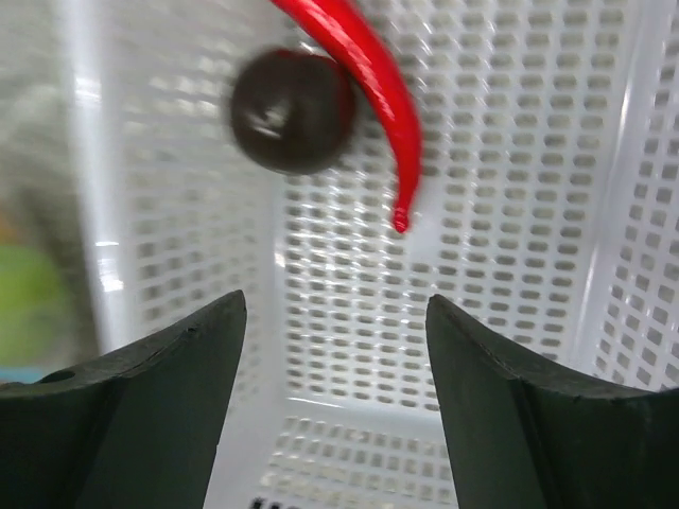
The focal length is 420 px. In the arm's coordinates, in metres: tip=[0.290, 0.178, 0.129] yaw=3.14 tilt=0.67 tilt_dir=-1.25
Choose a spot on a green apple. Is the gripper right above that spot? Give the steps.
Green apple: pixel (36, 318)
Spot straight below the gripper: (385, 241)
Gap right in the picture ≈ -0.204 m
Gap up in the picture ≈ -0.046 m
Picture right, in the arm's axes = (cos(yaw), sin(yaw)) = (cos(3.14), sin(3.14)) = (-1.000, 0.002)
Picture up, in the arm's axes = (-sin(yaw), cos(yaw)) = (-0.002, -1.000)
Move = gap right × picture right + gap up × picture up = -0.204 × (-1.000, 0.002) + (-0.046) × (-0.002, -1.000) = (0.204, 0.046) m
New position = tip + move = (0.290, 0.178) + (0.204, 0.046) = (0.494, 0.224) m
Length of the move = √(0.204² + 0.046²) = 0.209 m
Lined up (within 0.02 m)? 0.209 ≥ 0.02, so no
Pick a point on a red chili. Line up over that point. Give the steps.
Red chili: pixel (333, 21)
Spot straight below the gripper: (385, 241)
Gap right in the picture ≈ -0.020 m
Gap up in the picture ≈ 0.112 m
Picture right, in the arm's axes = (cos(yaw), sin(yaw)) = (cos(3.14), sin(3.14)) = (-1.000, 0.002)
Picture up, in the arm's axes = (-sin(yaw), cos(yaw)) = (-0.002, -1.000)
Move = gap right × picture right + gap up × picture up = -0.020 × (-1.000, 0.002) + 0.112 × (-0.002, -1.000) = (0.020, -0.112) m
New position = tip + move = (0.290, 0.178) + (0.020, -0.112) = (0.310, 0.066) m
Length of the move = √(0.020² + (-0.112)²) = 0.114 m
Already lined up (within 0.02 m)? 0.114 ≥ 0.02, so no
